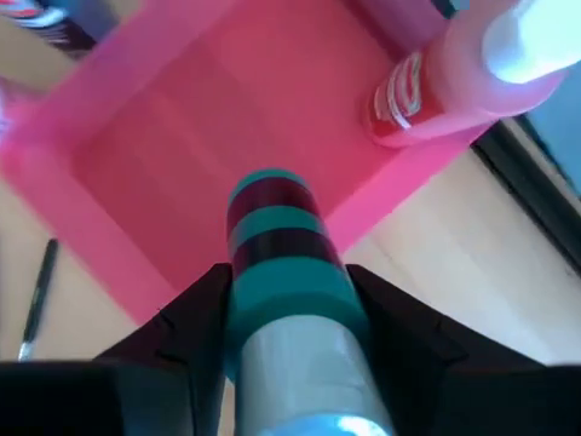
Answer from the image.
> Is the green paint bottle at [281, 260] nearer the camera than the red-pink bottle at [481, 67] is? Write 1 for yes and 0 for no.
1
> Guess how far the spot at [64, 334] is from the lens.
29.5 centimetres.
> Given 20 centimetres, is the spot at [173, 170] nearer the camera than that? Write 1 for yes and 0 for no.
0
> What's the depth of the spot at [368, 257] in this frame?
30.8 centimetres.
